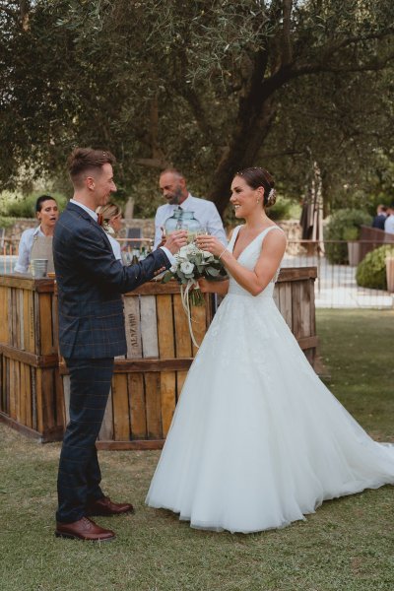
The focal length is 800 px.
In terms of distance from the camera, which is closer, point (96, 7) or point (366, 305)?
point (96, 7)

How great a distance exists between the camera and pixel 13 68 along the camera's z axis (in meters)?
9.17

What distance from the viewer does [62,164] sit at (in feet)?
33.4

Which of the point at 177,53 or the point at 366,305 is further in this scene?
the point at 366,305

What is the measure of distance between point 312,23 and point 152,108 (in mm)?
2780

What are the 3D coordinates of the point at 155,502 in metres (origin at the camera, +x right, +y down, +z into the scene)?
(-0.26, 1.31, 5.07)

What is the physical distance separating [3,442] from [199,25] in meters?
4.07

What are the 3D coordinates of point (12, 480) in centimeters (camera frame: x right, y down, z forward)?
(-136, 136, 593)

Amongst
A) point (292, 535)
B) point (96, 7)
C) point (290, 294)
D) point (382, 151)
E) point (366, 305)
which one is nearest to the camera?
point (292, 535)

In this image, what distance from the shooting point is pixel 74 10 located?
6.91 meters

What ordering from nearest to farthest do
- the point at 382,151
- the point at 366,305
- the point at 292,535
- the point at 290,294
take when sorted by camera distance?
the point at 292,535 → the point at 290,294 → the point at 382,151 → the point at 366,305

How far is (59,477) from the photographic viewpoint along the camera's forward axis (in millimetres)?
4668

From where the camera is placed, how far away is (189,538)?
4.67 m

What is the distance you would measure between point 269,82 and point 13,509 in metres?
5.60

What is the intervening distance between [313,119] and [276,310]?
18.6 ft

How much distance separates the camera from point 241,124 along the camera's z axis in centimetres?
928

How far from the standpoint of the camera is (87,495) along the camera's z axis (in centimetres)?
500

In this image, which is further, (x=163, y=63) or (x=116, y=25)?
(x=163, y=63)

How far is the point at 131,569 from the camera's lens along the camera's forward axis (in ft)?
13.9

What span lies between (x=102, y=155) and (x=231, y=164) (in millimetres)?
5212

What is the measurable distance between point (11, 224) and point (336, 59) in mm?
28691

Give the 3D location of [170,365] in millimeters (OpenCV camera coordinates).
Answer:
(-216, 583, 6656)

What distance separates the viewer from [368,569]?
4184mm
